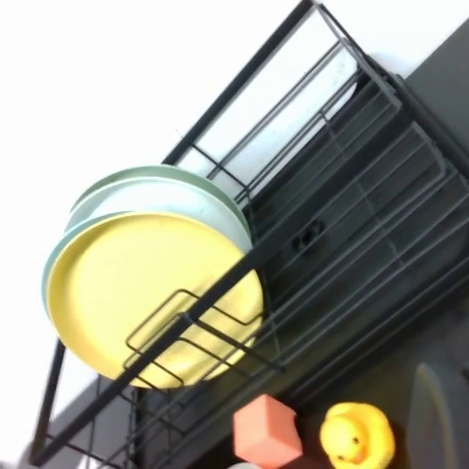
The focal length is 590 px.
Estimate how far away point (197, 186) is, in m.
0.559
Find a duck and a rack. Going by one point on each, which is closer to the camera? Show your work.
Duck: at (357, 440), depth ≈ 39.0 cm
Rack: at (372, 215), depth ≈ 54.4 cm
Comparison: 39.0 < 54.4
Closer to the camera: duck
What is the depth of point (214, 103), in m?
0.678
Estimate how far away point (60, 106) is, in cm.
65.9
